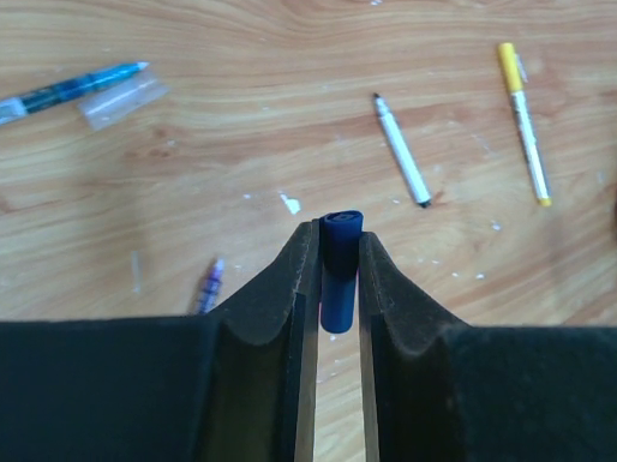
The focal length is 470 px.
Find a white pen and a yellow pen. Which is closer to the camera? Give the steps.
White pen: at (391, 131), depth ~ 32.1 cm
Yellow pen: at (509, 60), depth ~ 39.0 cm
Depths: 32.1 < 39.0
Answer: white pen
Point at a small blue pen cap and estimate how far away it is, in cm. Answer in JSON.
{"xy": [339, 228], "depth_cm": 13.9}
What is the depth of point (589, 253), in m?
0.436
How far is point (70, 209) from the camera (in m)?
0.224
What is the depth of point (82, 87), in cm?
22.4
